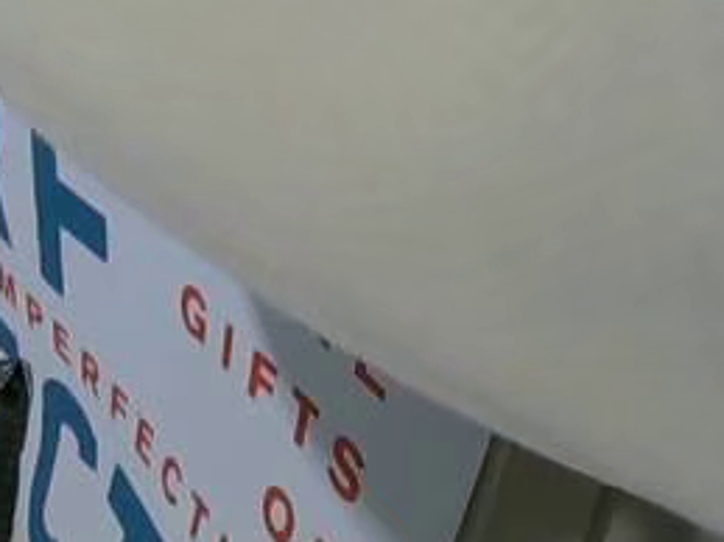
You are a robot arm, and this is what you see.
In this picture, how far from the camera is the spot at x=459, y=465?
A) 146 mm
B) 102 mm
B
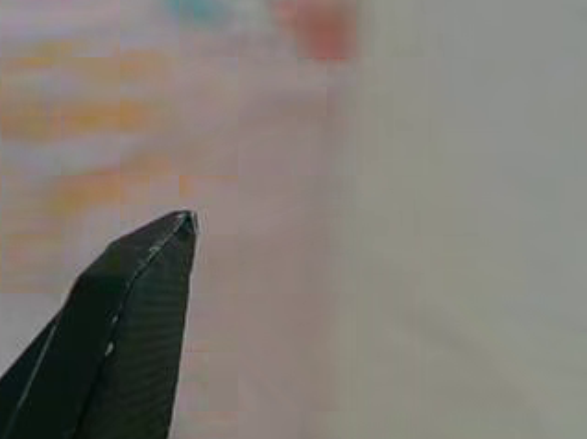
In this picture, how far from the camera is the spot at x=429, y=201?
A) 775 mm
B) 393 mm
B
